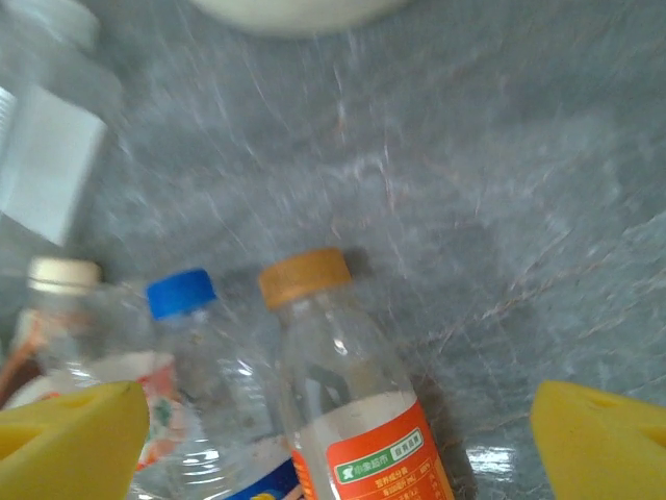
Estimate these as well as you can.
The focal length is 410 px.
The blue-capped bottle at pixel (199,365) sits 0.204 meters from the camera.
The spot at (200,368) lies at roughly 0.203 meters from the camera.
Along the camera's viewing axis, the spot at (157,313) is 0.187 meters out.
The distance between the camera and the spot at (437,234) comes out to 0.191 meters.
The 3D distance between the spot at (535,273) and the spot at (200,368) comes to 0.166 meters.
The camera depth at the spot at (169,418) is 0.193 meters.
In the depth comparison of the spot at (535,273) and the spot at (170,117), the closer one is the spot at (535,273).
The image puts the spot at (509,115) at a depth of 0.181 meters.
